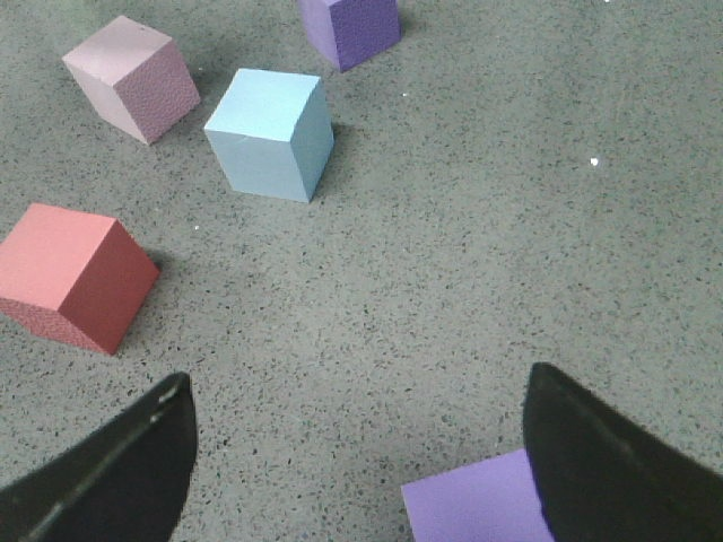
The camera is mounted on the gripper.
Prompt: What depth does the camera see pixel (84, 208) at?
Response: Roughly 413mm

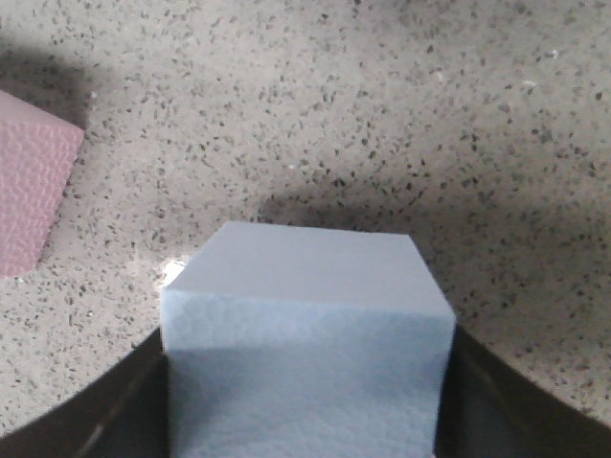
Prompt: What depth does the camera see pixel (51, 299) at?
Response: Roughly 188mm

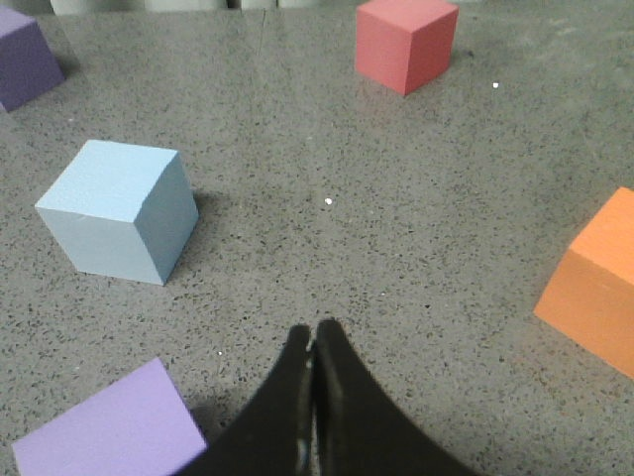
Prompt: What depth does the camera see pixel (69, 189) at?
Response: Roughly 278mm

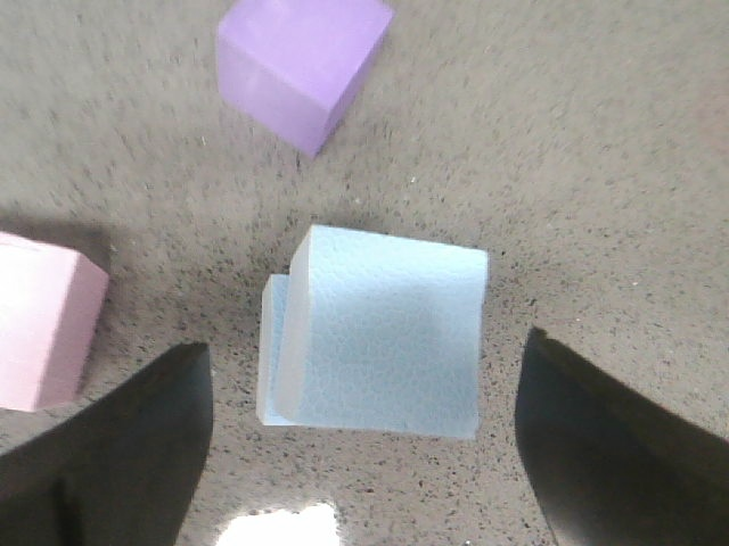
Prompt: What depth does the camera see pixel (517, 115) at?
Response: Roughly 342mm

